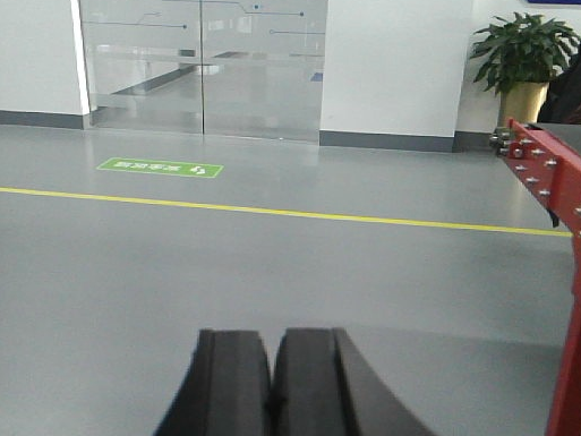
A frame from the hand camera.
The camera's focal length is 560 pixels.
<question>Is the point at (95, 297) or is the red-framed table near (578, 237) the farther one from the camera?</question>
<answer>The point at (95, 297), I'd say.</answer>
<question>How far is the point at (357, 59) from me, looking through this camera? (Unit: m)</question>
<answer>It's about 3.85 meters away.</answer>
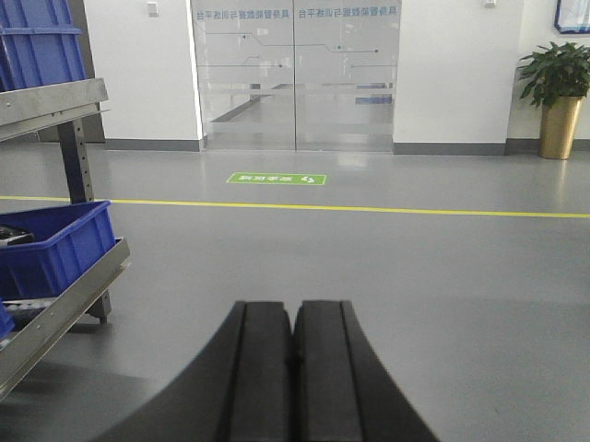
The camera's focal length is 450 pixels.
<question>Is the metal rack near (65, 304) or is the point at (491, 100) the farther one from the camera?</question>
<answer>The point at (491, 100), I'd say.</answer>
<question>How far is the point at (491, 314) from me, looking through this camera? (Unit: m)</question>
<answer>It's about 1.70 meters away.</answer>
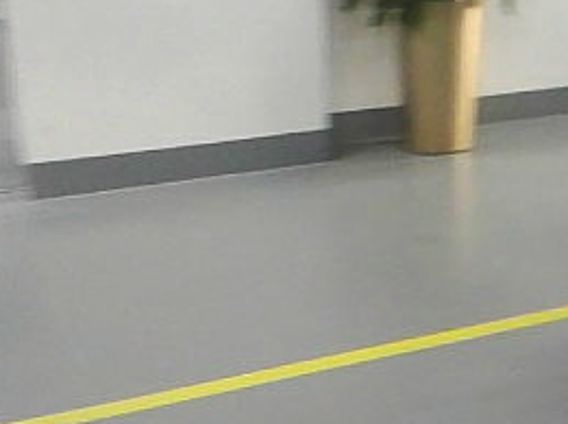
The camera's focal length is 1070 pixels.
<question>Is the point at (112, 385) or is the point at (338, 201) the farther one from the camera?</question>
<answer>The point at (338, 201), I'd say.</answer>
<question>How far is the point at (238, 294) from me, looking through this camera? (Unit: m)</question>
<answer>It's about 2.57 meters away.</answer>
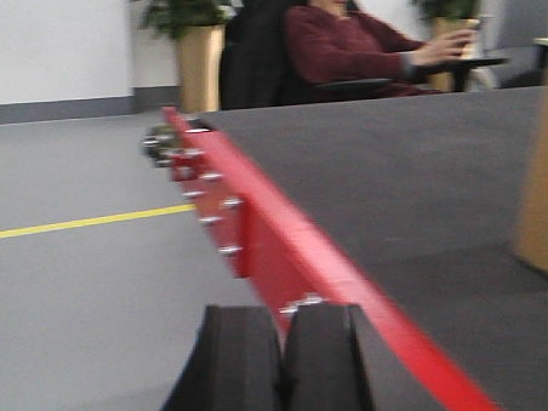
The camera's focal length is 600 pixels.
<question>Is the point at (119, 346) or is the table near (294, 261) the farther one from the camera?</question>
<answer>The point at (119, 346), I'd say.</answer>
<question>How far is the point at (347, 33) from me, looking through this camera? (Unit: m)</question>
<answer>It's about 1.99 meters away.</answer>
